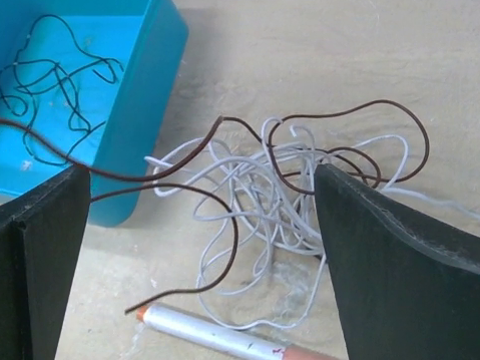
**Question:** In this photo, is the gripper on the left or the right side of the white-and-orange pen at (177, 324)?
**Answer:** Right.

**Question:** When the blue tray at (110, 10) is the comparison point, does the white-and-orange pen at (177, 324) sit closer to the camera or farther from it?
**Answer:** Closer.

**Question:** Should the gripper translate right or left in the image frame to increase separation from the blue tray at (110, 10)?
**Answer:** Right.

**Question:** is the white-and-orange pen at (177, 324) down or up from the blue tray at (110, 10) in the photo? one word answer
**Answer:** Down.

